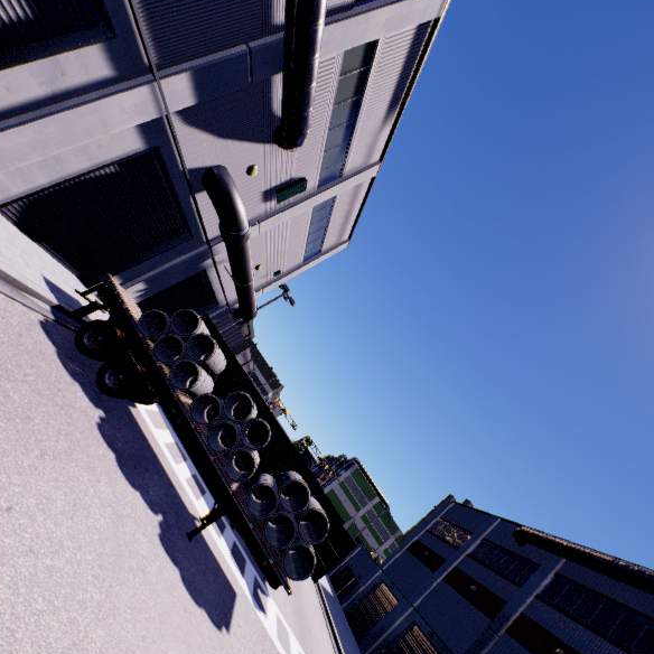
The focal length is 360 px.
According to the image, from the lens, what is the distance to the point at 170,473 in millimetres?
11040

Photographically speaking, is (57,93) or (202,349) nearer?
(57,93)

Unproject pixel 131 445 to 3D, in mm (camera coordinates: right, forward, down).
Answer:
(-5078, 9400, 3057)

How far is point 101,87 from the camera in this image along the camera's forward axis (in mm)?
8132

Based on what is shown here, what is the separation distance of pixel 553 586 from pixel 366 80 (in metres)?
28.7

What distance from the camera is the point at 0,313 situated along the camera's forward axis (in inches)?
279

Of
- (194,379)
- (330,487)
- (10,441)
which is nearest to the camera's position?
(10,441)

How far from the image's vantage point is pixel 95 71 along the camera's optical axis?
7790mm

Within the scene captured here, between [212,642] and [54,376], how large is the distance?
6261mm

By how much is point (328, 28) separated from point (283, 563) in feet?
47.4

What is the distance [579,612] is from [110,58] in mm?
29905

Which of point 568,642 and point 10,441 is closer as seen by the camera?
point 10,441

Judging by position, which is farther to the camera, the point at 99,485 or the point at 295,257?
the point at 295,257

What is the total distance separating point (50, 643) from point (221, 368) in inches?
331

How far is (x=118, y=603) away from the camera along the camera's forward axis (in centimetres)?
526

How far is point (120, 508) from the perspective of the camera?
6.92 metres

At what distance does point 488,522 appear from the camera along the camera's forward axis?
30.6m

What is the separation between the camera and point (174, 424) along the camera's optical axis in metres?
10.1

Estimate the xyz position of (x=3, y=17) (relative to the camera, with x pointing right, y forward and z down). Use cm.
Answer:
(-583, 649, -559)

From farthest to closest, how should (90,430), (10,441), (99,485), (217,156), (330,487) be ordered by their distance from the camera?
(330,487) → (217,156) → (90,430) → (99,485) → (10,441)

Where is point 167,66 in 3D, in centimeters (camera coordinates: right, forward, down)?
(-382, 858, -624)

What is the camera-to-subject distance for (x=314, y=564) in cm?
917

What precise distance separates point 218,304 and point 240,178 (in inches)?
410
